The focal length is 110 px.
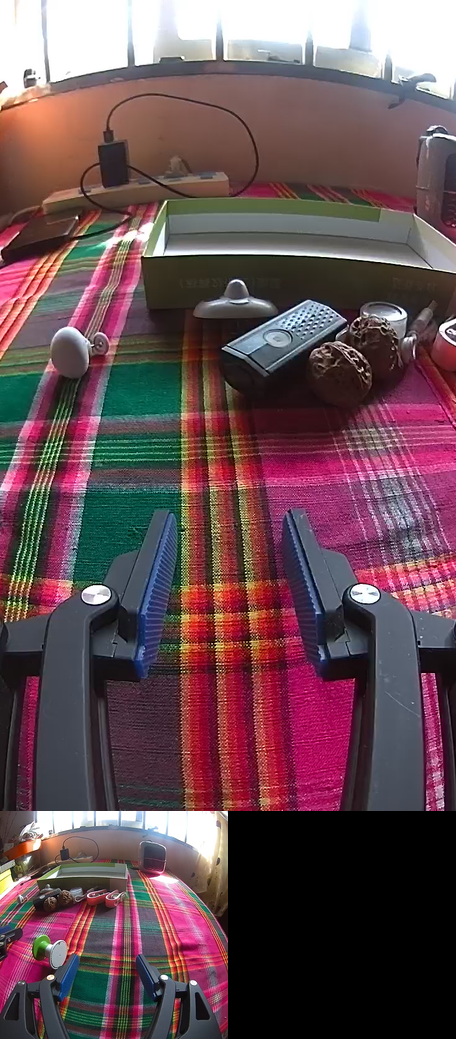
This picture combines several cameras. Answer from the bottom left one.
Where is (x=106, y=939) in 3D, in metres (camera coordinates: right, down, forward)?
(-0.011, 0.020, 0.144)

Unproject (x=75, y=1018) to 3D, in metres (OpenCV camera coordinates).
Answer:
(-0.035, 0.090, 0.069)

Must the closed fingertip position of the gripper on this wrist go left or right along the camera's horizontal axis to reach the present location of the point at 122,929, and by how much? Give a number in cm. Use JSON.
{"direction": "right", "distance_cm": 2.0}

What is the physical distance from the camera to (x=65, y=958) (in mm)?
111

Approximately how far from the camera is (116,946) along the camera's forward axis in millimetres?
136

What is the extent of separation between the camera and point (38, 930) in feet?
0.477

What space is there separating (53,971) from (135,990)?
0.096 m

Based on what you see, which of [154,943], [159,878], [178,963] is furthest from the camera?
[159,878]

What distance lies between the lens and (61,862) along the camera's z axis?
0.454 metres

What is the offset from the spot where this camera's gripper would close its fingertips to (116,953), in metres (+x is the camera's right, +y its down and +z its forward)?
(0.011, -0.005, 0.001)

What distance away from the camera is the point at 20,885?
310mm

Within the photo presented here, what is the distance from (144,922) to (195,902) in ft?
0.730

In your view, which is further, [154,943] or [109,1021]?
[154,943]

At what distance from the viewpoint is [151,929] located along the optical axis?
163 millimetres

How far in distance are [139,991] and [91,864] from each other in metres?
0.370

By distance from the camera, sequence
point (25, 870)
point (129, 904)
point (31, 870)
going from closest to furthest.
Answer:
point (129, 904)
point (25, 870)
point (31, 870)

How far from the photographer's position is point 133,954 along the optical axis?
0.129m

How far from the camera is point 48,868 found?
0.401 metres

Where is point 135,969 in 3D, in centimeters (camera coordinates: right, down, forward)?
(2.5, 5.1, 11.5)

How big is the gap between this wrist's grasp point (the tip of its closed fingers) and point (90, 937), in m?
0.039

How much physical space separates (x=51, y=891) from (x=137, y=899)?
0.604 feet

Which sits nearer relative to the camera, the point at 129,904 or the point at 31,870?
the point at 129,904

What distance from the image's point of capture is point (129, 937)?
15.0cm

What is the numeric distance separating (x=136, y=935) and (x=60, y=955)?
0.104m

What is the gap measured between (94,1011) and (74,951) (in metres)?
0.077

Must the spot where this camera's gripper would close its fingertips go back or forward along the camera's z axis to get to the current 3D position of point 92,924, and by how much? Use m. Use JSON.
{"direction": "forward", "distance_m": 0.037}

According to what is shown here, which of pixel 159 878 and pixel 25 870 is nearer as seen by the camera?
pixel 159 878
